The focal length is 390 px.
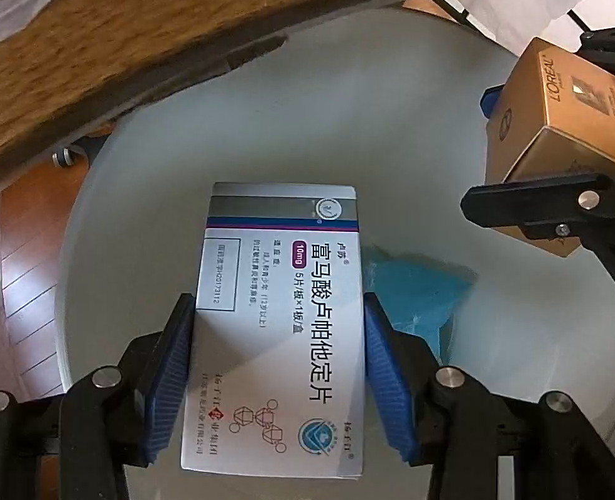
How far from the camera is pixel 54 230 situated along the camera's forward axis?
2.805ft

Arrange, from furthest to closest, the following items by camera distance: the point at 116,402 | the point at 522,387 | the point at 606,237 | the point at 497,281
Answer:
the point at 497,281, the point at 522,387, the point at 606,237, the point at 116,402

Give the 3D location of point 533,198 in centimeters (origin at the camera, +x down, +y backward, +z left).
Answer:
(-1.5, -11.3, -7.6)

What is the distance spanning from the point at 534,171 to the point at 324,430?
109 mm

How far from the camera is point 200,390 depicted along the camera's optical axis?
9.7 cm

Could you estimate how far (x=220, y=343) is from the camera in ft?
0.332

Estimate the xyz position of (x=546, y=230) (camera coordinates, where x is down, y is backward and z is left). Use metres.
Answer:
(-0.005, -0.114, -0.082)

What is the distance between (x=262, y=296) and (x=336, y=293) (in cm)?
2.1

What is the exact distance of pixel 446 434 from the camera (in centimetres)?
6.6

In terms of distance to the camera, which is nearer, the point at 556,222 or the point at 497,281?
the point at 556,222

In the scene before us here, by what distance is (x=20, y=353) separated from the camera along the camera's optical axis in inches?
29.84

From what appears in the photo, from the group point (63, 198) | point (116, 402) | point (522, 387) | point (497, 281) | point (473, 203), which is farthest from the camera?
point (63, 198)

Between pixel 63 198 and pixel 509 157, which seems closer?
pixel 509 157

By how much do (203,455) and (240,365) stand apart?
0.095ft

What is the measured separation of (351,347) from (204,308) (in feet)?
0.138

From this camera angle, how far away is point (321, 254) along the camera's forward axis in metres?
0.113

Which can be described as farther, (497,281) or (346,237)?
(497,281)

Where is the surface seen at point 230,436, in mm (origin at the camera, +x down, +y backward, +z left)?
(52, -96, 20)

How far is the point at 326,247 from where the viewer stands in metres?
0.114

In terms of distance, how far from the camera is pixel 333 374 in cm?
10.1

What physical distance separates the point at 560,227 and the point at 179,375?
0.122 meters

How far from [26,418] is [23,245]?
3.376ft

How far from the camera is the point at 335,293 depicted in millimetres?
109
